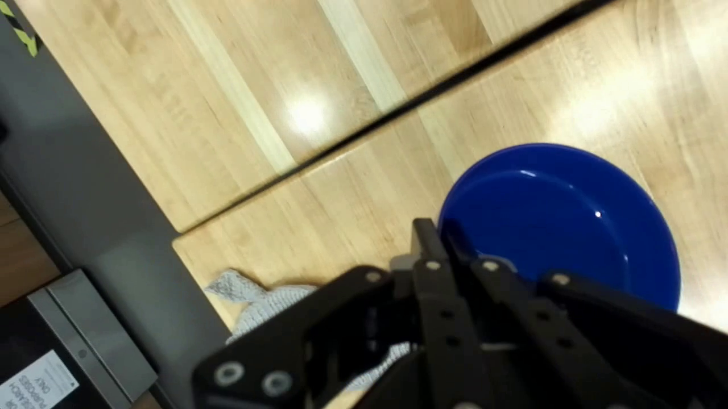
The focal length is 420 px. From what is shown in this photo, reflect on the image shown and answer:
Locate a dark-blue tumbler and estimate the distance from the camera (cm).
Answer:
(561, 213), 20.3 cm

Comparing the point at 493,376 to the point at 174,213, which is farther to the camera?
the point at 174,213

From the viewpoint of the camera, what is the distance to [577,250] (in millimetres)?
202

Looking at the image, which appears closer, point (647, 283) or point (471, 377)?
point (471, 377)

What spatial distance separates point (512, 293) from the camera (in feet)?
0.36

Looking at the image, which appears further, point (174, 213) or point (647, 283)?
point (174, 213)

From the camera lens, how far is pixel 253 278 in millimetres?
500

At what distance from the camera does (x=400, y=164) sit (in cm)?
38.5

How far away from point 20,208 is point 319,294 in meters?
2.68

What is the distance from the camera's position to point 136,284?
2150 millimetres

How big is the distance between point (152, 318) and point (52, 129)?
104.5cm

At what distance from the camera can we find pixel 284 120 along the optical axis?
1.333 ft

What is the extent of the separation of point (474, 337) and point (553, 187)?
0.14m

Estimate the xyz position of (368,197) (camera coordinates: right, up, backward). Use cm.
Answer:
(0.4, 0.7, -41.0)

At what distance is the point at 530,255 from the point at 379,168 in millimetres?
209

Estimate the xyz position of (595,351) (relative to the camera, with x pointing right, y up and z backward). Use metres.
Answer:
(0.047, -0.030, -0.084)

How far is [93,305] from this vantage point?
212.6cm

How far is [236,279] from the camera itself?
495 mm
